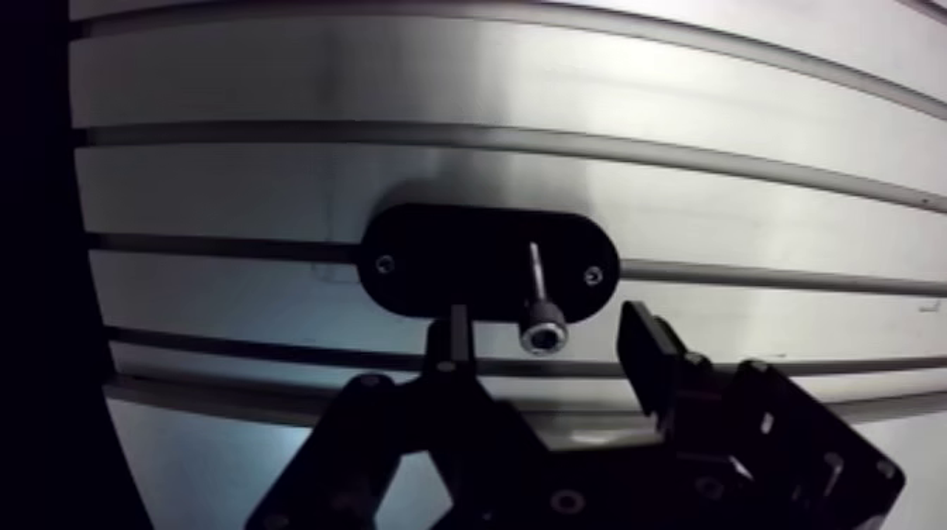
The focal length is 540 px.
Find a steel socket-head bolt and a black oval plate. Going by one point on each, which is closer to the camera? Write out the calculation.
Steel socket-head bolt: pixel (539, 299), depth ~ 18.2 cm
Black oval plate: pixel (436, 261), depth ~ 20.6 cm
Depths: 18.2 < 20.6
Closer: steel socket-head bolt
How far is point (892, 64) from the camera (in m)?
0.18
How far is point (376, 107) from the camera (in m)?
0.20
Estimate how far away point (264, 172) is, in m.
0.21
